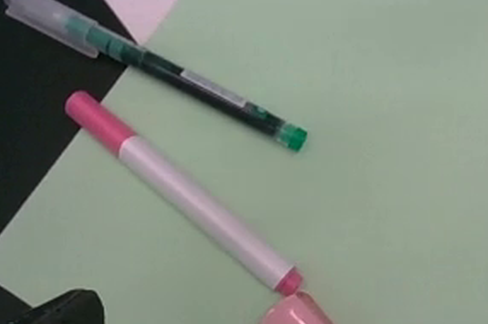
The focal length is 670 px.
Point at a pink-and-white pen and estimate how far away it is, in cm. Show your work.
Position in the image: (181, 190)
Edge pixels: (69, 96), (296, 291)
Size in pixels = √((296 - 69)² + (291 - 96)²) = 299 px
Actual size ≈ 12.4 cm
Depth = focal length · actual size / size in pixels = 670 · 12.4 / 299 = 27.8 cm
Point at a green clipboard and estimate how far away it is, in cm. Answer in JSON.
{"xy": [459, 122], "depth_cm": 29.0}
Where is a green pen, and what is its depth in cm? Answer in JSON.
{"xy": [159, 67], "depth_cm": 28.0}
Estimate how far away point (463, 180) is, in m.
0.287
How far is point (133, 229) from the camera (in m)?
0.279
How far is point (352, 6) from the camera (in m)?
0.296
